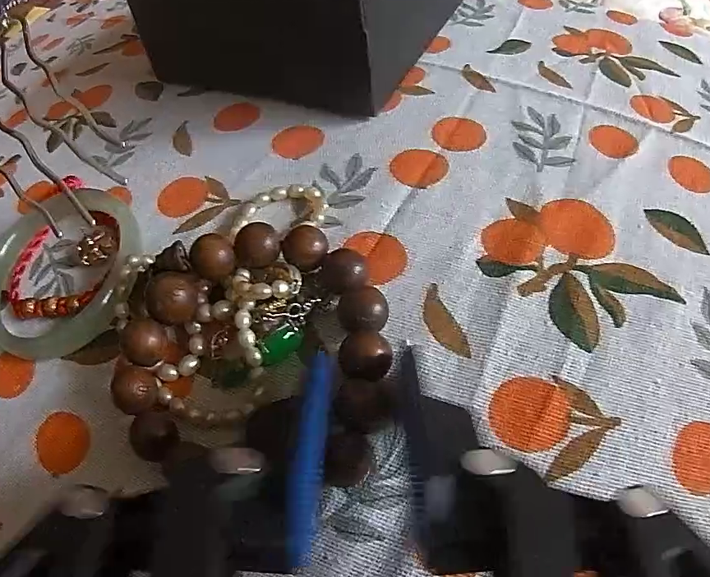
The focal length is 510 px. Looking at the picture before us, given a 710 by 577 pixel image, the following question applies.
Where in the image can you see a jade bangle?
(61, 278)

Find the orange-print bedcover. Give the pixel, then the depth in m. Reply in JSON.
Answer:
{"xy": [652, 261], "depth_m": 0.141}

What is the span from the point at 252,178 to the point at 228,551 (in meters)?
0.141

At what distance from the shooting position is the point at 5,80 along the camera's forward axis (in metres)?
0.263

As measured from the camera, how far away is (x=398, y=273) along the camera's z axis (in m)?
0.150

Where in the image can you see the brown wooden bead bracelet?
(233, 311)

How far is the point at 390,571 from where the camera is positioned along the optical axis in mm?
103

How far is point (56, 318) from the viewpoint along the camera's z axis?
0.505 ft

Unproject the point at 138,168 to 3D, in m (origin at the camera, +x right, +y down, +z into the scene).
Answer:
(-0.091, -0.048, 0.194)

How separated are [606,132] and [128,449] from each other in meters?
0.200

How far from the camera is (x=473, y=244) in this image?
15.3 cm

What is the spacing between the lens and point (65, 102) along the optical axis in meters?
0.239

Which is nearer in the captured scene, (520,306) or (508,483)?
(508,483)

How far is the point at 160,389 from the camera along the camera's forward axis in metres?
0.131

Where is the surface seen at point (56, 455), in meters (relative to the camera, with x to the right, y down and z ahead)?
(-0.088, 0.051, 0.125)

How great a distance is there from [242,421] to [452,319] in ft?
0.208

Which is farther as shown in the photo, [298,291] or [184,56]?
[184,56]

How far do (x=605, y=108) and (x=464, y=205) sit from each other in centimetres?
8.7

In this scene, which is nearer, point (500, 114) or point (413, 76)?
point (500, 114)

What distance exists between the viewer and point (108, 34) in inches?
11.28
